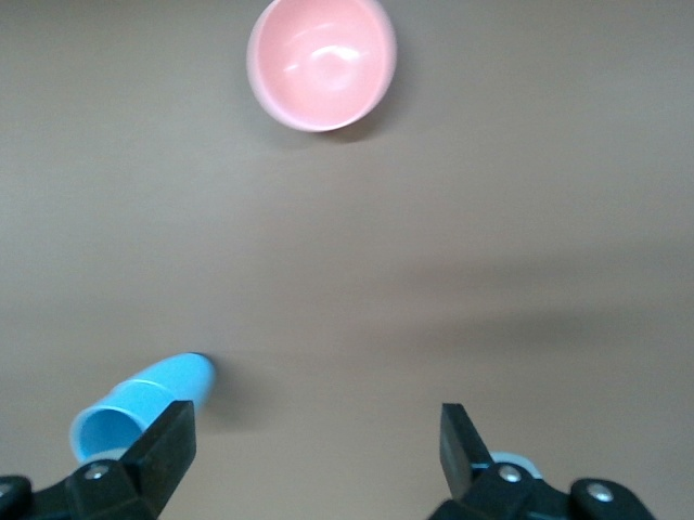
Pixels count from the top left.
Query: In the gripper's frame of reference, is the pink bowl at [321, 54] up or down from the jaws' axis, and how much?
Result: Up 243 millimeters.
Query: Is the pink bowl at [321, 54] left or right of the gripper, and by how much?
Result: Left 16 millimeters.
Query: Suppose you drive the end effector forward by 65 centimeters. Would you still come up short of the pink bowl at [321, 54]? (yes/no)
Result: No.
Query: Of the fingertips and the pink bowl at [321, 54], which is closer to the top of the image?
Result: The pink bowl at [321, 54].
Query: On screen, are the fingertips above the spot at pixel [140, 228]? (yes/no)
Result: No.
